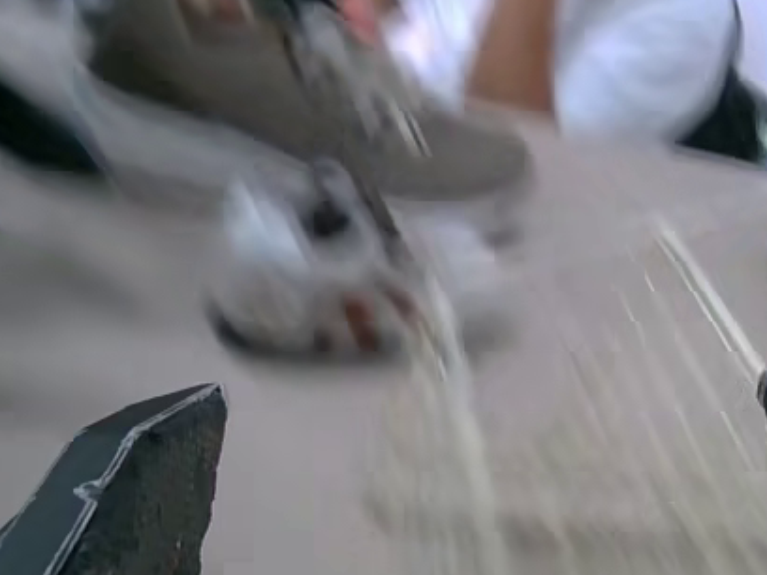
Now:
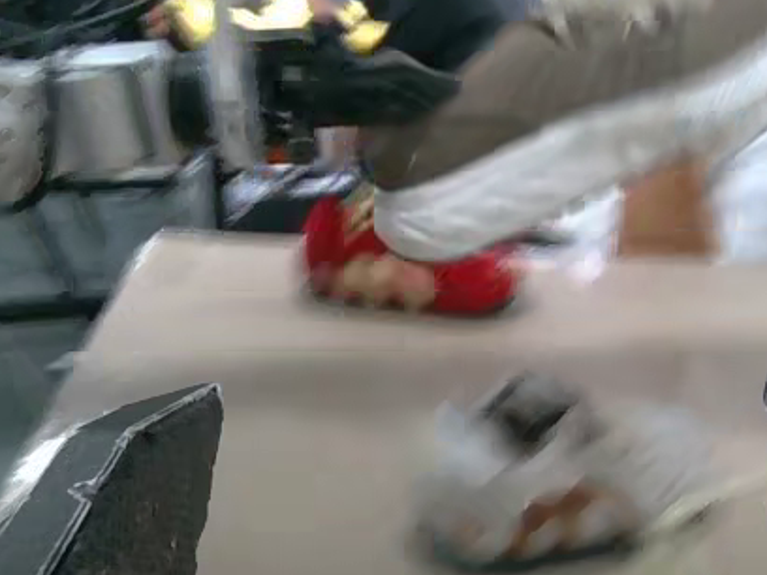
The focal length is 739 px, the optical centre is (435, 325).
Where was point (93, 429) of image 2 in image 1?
on the gripper
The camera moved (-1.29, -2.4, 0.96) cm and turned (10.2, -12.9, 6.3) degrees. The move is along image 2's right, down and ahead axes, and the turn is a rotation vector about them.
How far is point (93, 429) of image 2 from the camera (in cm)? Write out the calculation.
In image 1: it moves with the camera, so can't triangulate
Depth ≈ 7.8 cm
